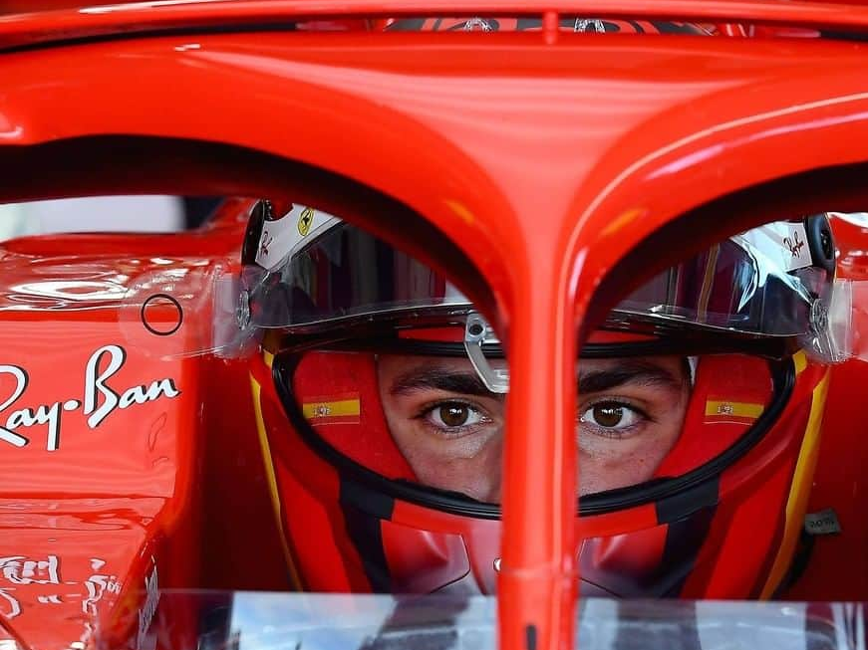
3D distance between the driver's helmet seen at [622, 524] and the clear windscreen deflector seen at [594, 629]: 20 centimetres.
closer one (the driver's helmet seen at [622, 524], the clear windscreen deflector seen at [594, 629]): The clear windscreen deflector.
